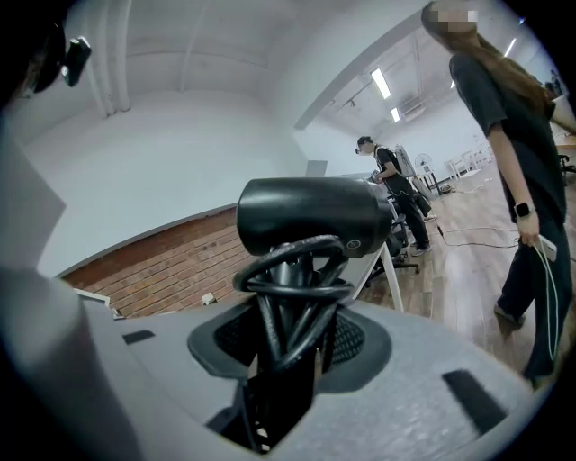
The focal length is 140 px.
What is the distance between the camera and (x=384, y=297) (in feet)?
3.771

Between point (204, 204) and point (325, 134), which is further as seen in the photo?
point (325, 134)

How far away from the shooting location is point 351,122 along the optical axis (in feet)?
10.276

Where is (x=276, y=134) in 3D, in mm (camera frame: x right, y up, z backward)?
(-150, 1160, -1533)

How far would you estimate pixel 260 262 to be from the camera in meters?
0.081

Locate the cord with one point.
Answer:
[297, 290]

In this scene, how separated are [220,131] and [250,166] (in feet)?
1.685

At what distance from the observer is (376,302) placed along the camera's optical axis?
3.800 feet

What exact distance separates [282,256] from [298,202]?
4.0cm

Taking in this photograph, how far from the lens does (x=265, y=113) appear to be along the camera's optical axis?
1581 mm

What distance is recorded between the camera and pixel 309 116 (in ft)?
4.401

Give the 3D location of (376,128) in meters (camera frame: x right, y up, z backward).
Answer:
(3.208, 3.553, -3.792)

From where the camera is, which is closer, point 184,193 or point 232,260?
point 184,193

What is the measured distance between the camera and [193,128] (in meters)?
0.955

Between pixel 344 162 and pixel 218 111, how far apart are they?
2.219m

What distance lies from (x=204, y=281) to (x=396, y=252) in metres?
1.626

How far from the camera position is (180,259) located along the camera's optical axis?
0.796m

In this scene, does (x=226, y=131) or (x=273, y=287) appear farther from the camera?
(x=226, y=131)
